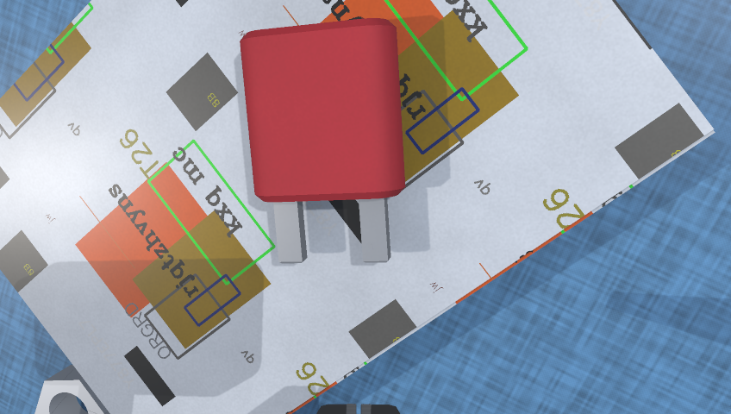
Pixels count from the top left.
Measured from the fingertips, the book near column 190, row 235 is 7.1 cm away.
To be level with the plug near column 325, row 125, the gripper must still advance 3.3 cm.
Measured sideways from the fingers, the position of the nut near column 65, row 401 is 11.1 cm to the left.
